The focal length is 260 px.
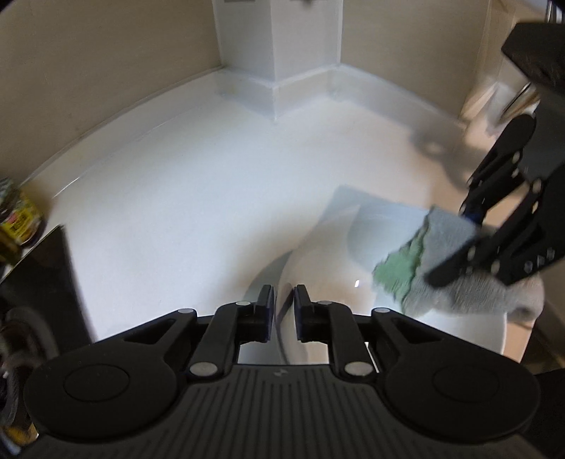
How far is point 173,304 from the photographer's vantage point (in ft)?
0.91

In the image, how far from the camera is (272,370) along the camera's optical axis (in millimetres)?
60

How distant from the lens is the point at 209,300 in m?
0.28

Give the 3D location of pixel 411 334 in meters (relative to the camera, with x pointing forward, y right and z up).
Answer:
(0.077, 0.045, -0.034)

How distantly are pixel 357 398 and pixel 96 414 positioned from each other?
5.8 cm

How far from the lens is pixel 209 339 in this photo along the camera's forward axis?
0.246 ft

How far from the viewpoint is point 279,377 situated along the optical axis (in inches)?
2.22

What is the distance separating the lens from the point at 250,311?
0.11 meters

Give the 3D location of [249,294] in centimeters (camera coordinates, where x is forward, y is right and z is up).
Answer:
(28.3, -3.4, -6.5)

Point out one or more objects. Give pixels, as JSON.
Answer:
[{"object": "cloth", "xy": [434, 254]}, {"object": "white counter", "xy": [198, 197]}, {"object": "jar", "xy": [17, 219]}, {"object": "bowl", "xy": [328, 268]}, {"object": "white corner pillar", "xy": [278, 53]}]

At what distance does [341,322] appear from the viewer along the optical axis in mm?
87

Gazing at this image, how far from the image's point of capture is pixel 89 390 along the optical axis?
4.3cm
